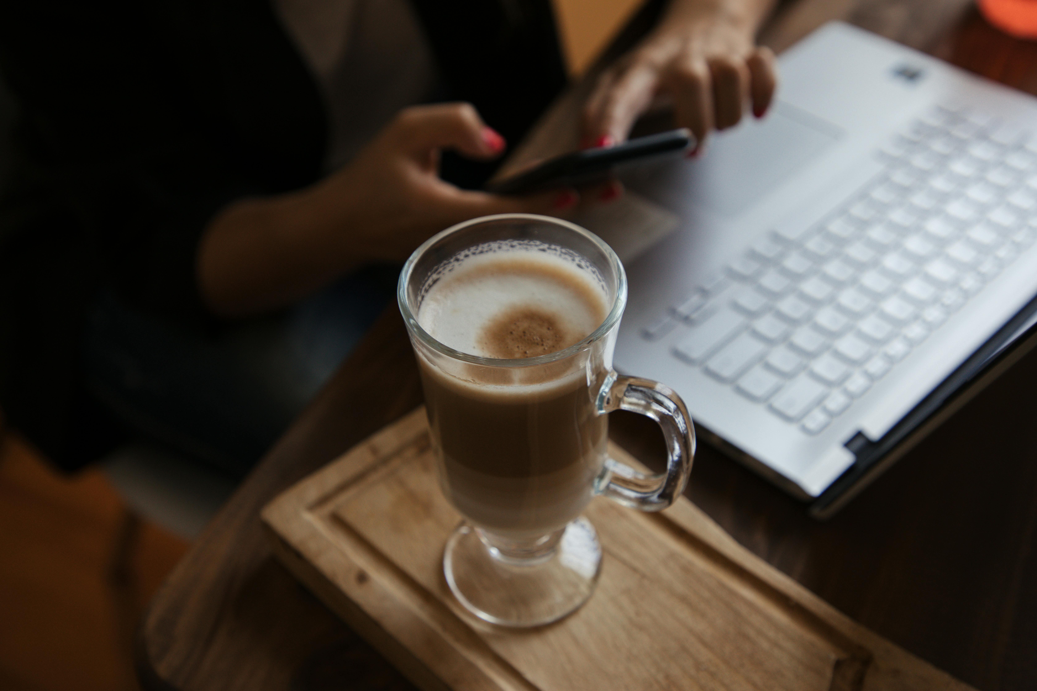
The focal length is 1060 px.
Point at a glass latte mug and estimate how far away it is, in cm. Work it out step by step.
Position in the image: (528, 407)
Opposite edges: (509, 214), (553, 619)
Size in pixels = √((553 − 509)² + (619 − 214)²) = 407 px
Real size ≈ 15.1 cm
Depth = focal length × real size ÷ size in pixels = 1060 × 15.1 ÷ 407 = 39.3 cm
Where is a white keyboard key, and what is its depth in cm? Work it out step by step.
Position in the image: (709, 336)
Opposite edges: (678, 356), (740, 315)
Size in pixels = √((740 − 678)² + (356 − 315)²) = 74 px
Real size ≈ 3.5 cm
Depth = focal length × real size ÷ size in pixels = 1060 × 3.5 ÷ 74 = 50.1 cm
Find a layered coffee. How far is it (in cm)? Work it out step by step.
Position in the image: (516, 407)
Opposite edges: (510, 252), (521, 538)
Size in pixels = √((521 − 510)² + (538 − 252)²) = 286 px
Real size ≈ 10.5 cm
Depth = focal length × real size ÷ size in pixels = 1060 × 10.5 ÷ 286 = 38.9 cm
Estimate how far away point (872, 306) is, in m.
0.511
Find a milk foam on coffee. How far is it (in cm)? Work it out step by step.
Position in the image: (512, 304)
Opposite edges: (419, 310), (604, 299)
Size in pixels = √((604 − 419)² + (310 − 299)²) = 185 px
Real size ≈ 6.8 cm
Depth = focal length × real size ÷ size in pixels = 1060 × 6.8 ÷ 185 = 39.0 cm
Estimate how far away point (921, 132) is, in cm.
60.2
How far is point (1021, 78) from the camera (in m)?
0.642
